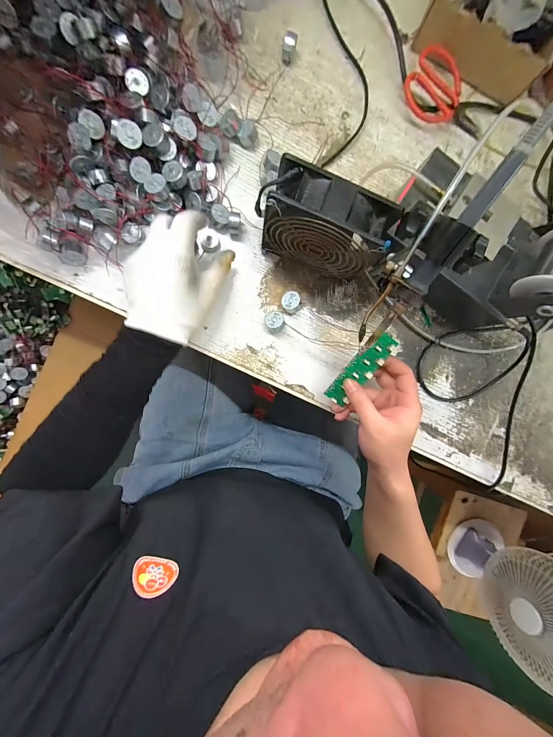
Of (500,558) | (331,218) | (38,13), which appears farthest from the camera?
(500,558)

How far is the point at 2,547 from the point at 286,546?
0.848ft

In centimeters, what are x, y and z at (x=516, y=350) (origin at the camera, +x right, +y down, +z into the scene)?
(33.3, -2.5, 38.6)

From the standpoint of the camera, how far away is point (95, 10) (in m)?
0.30

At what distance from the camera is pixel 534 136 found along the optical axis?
0.19 meters

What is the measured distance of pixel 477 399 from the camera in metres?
0.39

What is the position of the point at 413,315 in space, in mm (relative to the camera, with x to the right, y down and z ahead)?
(188, -73, 381)

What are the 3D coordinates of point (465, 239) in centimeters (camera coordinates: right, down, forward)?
(14.7, -10.1, 21.7)

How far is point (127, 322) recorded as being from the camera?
0.945 feet

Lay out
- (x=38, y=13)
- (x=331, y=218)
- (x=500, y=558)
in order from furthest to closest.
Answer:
(x=500, y=558) → (x=38, y=13) → (x=331, y=218)

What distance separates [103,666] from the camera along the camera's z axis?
0.566ft

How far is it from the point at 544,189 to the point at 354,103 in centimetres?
29.3

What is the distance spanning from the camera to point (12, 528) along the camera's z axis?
0.823 feet

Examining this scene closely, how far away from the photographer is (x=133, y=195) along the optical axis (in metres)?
0.30

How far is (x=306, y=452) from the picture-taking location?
0.48 metres

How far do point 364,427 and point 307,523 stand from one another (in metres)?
0.16

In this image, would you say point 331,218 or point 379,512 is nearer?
point 331,218

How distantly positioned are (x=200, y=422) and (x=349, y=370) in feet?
0.81

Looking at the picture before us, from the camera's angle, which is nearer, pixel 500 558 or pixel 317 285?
pixel 317 285

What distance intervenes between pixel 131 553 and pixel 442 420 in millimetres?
395

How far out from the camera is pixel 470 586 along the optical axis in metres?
0.69

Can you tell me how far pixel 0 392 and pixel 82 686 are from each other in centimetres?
51.7

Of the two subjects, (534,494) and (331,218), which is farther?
(534,494)
